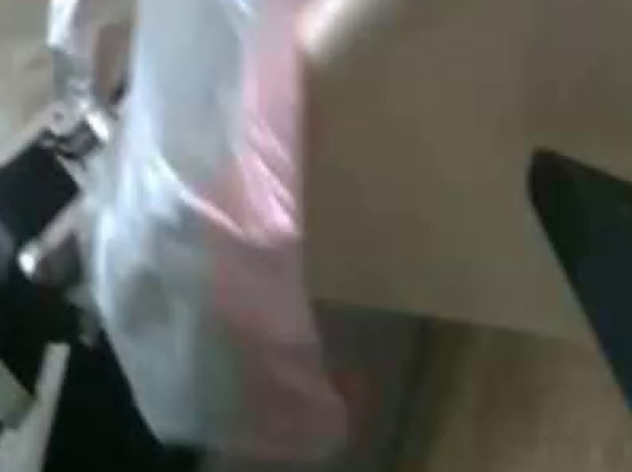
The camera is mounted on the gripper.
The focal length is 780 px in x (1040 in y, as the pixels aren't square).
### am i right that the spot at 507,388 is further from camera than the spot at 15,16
Yep.

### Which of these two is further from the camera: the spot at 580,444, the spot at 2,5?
The spot at 580,444.

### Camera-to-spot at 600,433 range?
24.0in.

